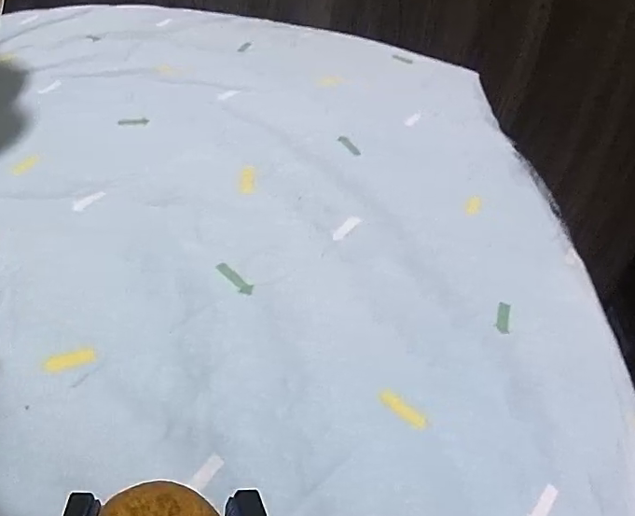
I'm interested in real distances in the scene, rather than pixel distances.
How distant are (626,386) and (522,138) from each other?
0.490 metres

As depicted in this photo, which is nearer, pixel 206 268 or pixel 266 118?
pixel 206 268

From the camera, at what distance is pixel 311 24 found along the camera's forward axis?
1.730 ft

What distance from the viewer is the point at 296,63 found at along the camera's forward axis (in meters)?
0.327

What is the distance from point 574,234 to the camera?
70.8 centimetres

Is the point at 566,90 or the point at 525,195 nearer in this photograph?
the point at 525,195

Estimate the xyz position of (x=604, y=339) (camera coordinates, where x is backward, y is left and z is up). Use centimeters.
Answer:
(-19.0, -10.6, -2.4)

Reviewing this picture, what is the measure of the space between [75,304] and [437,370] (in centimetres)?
11.3

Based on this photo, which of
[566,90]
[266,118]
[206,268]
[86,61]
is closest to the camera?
[206,268]

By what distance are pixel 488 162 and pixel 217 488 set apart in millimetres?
204

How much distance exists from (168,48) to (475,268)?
22.4 cm

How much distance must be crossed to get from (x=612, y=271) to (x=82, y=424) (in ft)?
2.408

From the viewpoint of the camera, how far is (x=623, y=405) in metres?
0.170

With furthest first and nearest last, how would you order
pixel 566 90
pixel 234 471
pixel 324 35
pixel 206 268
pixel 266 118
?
pixel 566 90 → pixel 324 35 → pixel 266 118 → pixel 206 268 → pixel 234 471

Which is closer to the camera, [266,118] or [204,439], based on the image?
[204,439]

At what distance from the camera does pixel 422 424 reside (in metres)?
0.156

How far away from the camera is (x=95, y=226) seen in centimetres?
19.5

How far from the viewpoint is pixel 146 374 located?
15.2cm

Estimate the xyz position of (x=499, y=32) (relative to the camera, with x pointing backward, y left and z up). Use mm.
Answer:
(-532, -193, 228)

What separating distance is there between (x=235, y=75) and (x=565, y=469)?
0.821 ft

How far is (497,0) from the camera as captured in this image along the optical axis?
1.676 feet

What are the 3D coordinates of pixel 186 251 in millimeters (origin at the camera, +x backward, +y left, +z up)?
(-192, 44, 2)

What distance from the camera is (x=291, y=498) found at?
133 millimetres
